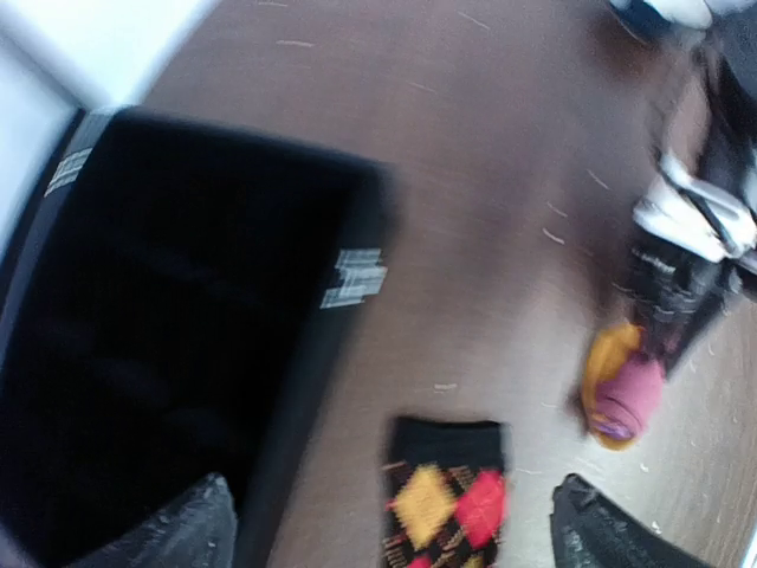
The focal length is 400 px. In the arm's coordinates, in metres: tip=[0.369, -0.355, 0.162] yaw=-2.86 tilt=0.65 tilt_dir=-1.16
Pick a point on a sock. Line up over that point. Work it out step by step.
Sock: pixel (445, 468)
Spot straight below the gripper: (415, 433)
Gap right in the picture ~ 0.018 m
Gap up in the picture ~ -0.023 m
Picture right, in the arm's axes = (cos(yaw), sin(yaw)) = (cos(-2.86), sin(-2.86)) = (-0.961, -0.278)
Picture up, in the arm's axes = (-sin(yaw), cos(yaw)) = (0.278, -0.961)
Move = gap right * picture right + gap up * picture up = 0.018 * (-0.961, -0.278) + (-0.023) * (0.278, -0.961) = (-0.024, 0.017) m
New position = tip + move = (0.369, -0.355) + (-0.024, 0.017) = (0.345, -0.338) m
Distance to move = sqrt((-0.024)**2 + 0.017**2) = 0.029 m
Lined up before the move (within 0.02 m)? 0.029 >= 0.02, so no
